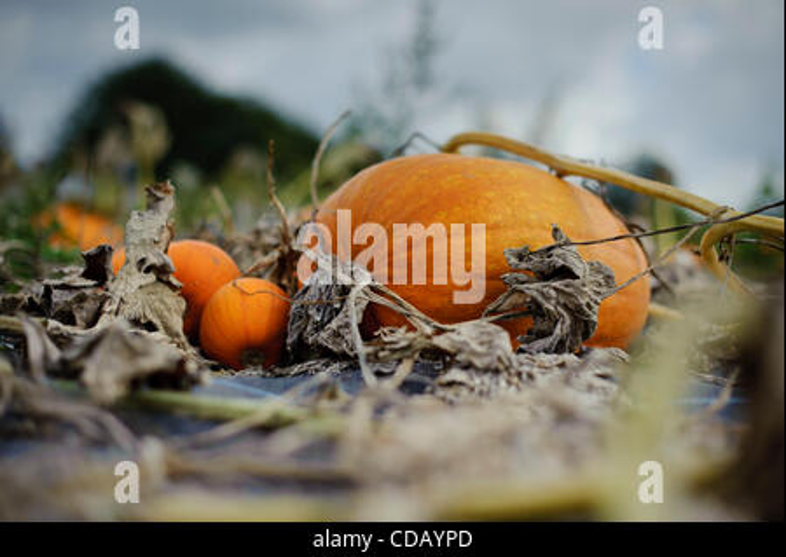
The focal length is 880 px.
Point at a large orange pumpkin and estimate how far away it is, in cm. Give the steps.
Location: (505, 227)
Opposite edges: (334, 192), (641, 269)
Size in the image = √((641 − 334)² + (269 − 192)²) = 317 px
Actual size ≈ 35.3 cm
Depth = focal length × actual size / size in the image = 880 × 35.3 / 317 = 98.0 cm
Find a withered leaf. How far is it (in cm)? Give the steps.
Location: (110, 360)
Opposite edges: (28, 350), (201, 371)
Size in the image = √((201 − 28)² + (371 − 350)²) = 174 px
Actual size ≈ 12.9 cm
Depth = focal length × actual size / size in the image = 880 × 12.9 / 174 = 65.2 cm
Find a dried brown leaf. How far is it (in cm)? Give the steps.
Location: (554, 294)
Opposite edges: (552, 227), (563, 351)
Size in the image = √((563 − 552)² + (351 − 227)²) = 124 px
Actual size ≈ 12.0 cm
Depth = focal length × actual size / size in the image = 880 × 12.0 / 124 = 85.2 cm
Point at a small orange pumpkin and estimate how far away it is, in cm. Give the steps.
Location: (194, 275)
Opposite edges: (121, 248), (222, 285)
Size in the image = √((222 − 121)² + (285 − 248)²) = 108 px
Actual size ≈ 12.6 cm
Depth = focal length × actual size / size in the image = 880 × 12.6 / 108 = 102.7 cm
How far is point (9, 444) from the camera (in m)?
0.623
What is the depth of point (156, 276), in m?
0.917
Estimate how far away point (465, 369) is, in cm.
72.1
